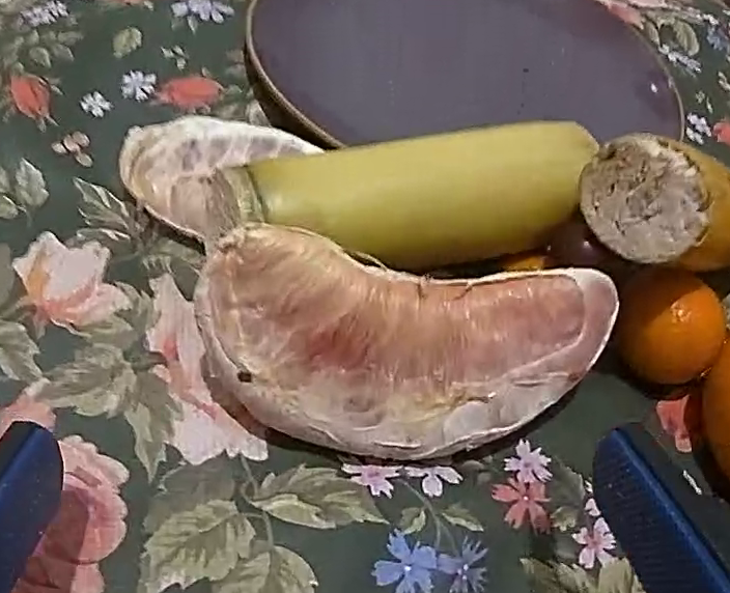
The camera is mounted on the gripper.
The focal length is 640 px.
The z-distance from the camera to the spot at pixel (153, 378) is 15.3 cm.
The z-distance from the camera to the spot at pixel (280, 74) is 22.7 cm.
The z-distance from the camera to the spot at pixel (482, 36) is 28.2 cm.
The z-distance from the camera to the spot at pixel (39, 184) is 18.5 cm.
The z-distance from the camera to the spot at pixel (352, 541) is 13.3 cm.
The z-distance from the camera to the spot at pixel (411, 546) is 13.4 cm.
